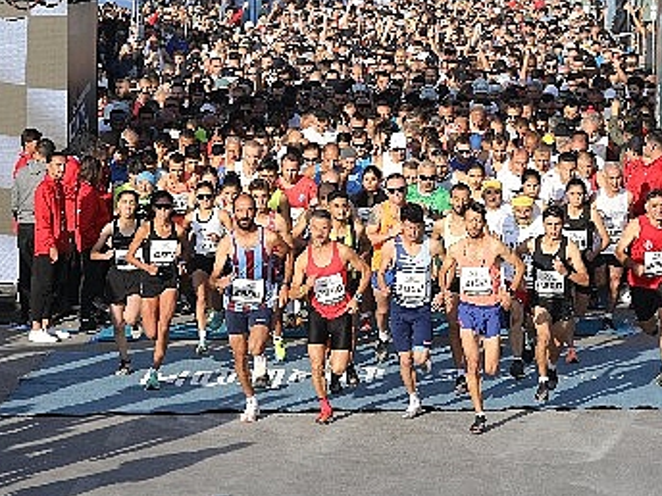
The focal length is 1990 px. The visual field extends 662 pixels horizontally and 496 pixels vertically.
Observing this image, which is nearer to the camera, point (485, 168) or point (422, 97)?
point (485, 168)

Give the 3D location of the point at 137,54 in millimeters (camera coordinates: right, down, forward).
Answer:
(-3337, -3340, 34399)

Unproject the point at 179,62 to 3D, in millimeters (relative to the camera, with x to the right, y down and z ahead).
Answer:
(-2740, -3370, 36129)

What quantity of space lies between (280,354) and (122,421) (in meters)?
2.50

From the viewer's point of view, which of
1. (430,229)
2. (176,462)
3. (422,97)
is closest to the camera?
(176,462)

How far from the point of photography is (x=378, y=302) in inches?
673

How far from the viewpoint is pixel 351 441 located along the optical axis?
46.7 ft

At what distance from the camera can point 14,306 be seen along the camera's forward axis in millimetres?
19320

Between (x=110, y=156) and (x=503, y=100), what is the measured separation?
731 centimetres

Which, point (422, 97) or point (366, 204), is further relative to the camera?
point (422, 97)

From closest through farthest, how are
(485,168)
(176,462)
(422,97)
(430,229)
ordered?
1. (176,462)
2. (430,229)
3. (485,168)
4. (422,97)

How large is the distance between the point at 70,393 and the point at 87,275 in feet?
8.61

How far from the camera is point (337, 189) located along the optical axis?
17.2m

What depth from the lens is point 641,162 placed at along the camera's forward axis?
18523mm

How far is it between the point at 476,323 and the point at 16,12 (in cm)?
695

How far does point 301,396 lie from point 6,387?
7.95ft

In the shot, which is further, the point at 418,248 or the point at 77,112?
the point at 77,112

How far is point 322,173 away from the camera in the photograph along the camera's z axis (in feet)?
60.0

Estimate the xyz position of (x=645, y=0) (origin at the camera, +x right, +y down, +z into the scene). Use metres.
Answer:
(4.51, -3.54, 28.30)

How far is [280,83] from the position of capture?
28.2 metres

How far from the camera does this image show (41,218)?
58.7ft

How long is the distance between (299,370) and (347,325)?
1.97 m

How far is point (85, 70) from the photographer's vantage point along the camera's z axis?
66.7ft
